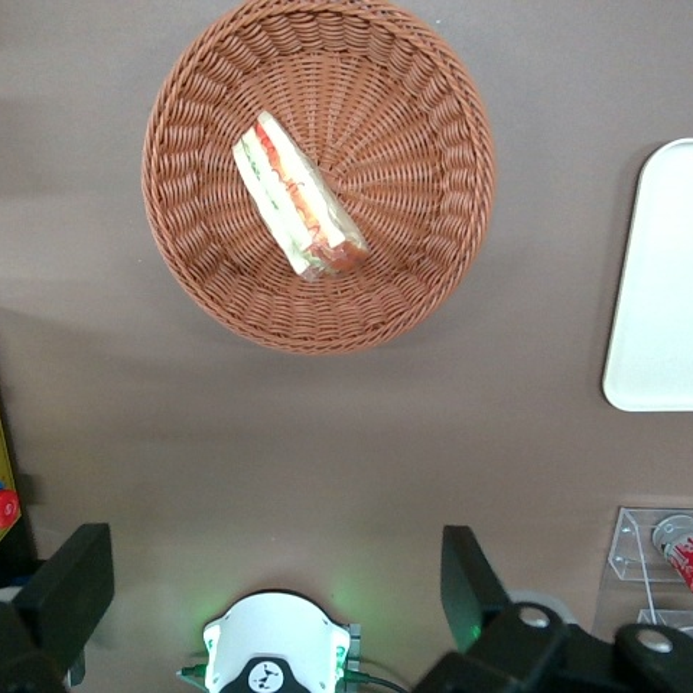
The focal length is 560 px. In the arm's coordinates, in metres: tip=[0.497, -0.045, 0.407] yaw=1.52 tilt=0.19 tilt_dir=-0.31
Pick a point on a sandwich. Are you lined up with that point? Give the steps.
Sandwich: at (298, 202)
Spot straight below the gripper: (328, 264)
Gap right in the image ≈ -0.019 m
Gap up in the image ≈ 0.067 m
Image right, in the arm's axes = (cos(yaw), sin(yaw)) = (cos(1.52), sin(1.52)) = (0.051, 0.999)
Image up, in the arm's axes = (-sin(yaw), cos(yaw)) = (-0.999, 0.051)
Move = gap right × image right + gap up × image up = -0.019 × (0.051, 0.999) + 0.067 × (-0.999, 0.051) = (-0.068, -0.016) m
Goal = tip + move = (0.497, -0.045) + (-0.068, -0.016) = (0.429, -0.061) m
Distance to move = √((-0.068)² + (-0.016)²) = 0.070 m
Lined up (within 0.02 m)? 0.070 ≥ 0.02, so no
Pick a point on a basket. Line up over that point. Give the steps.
Basket: at (189, 275)
Spot straight below the gripper: (328, 264)
Gap right in the image ≈ -0.123 m
Gap up in the image ≈ 0.000 m
Image right, in the arm's axes = (cos(yaw), sin(yaw)) = (cos(1.52), sin(1.52)) = (0.051, 0.999)
Image up, in the arm's axes = (-sin(yaw), cos(yaw)) = (-0.999, 0.051)
Move = gap right × image right + gap up × image up = -0.123 × (0.051, 0.999) + 0.000 × (-0.999, 0.051) = (-0.006, -0.123) m
Goal = tip + move = (0.497, -0.045) + (-0.006, -0.123) = (0.491, -0.168) m
Distance to move = √((-0.006)² + (-0.123)²) = 0.123 m
Lined up to begin with (within 0.02 m)? 0.123 ≥ 0.02, so no
